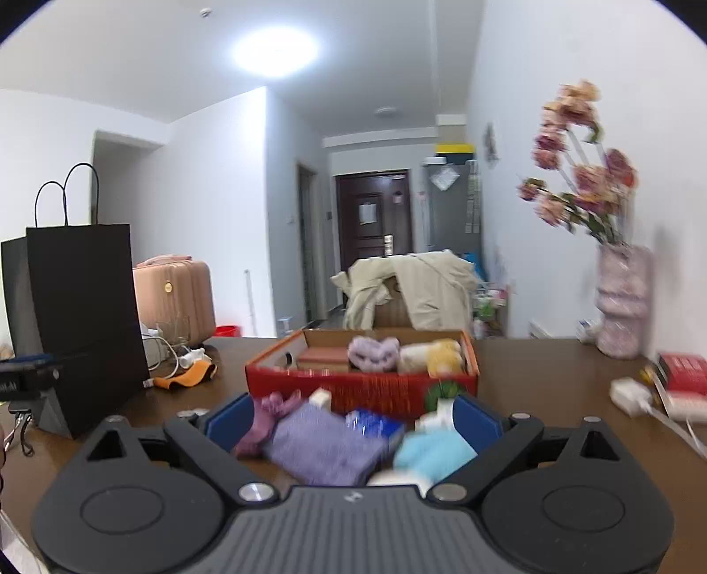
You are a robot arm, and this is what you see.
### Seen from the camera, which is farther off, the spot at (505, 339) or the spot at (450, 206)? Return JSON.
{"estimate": "spot at (450, 206)"}

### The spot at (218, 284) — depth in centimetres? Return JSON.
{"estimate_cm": 316.0}

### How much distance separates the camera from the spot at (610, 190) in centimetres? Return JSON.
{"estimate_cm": 46.4}

